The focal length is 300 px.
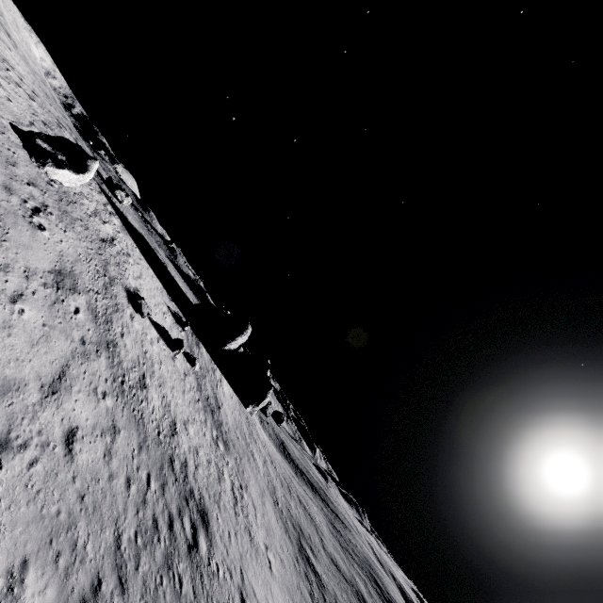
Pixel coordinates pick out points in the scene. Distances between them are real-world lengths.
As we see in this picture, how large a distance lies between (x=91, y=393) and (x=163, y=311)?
18060 millimetres

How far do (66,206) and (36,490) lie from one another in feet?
57.8

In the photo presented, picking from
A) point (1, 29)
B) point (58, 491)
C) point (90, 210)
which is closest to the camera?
point (58, 491)

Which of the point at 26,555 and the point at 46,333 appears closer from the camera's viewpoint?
the point at 26,555

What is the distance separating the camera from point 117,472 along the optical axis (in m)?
11.6

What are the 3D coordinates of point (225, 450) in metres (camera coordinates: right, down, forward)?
(-6.96, 13.71, 27.67)

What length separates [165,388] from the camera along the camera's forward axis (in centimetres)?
2109

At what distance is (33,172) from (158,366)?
1378 centimetres

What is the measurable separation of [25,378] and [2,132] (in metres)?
14.6

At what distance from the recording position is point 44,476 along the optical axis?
8.48 metres

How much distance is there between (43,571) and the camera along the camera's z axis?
7129 millimetres

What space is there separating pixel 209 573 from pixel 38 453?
33.4ft

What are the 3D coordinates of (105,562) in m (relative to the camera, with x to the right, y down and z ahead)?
(-5.79, 7.72, 8.93)

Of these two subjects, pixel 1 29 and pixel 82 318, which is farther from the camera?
pixel 1 29

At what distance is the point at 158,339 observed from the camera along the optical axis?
24.8 m

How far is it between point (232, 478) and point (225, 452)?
274 cm

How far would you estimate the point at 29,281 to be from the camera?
40.0 ft

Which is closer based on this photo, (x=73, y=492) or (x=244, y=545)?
(x=73, y=492)

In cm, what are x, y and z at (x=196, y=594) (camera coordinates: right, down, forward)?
(-420, 1173, 1205)

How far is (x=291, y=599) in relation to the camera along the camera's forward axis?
21.2 meters

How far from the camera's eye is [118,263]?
23656 mm

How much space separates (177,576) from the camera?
11.6 metres

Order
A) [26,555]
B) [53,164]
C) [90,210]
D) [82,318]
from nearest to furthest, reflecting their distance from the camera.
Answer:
[26,555] → [53,164] → [82,318] → [90,210]
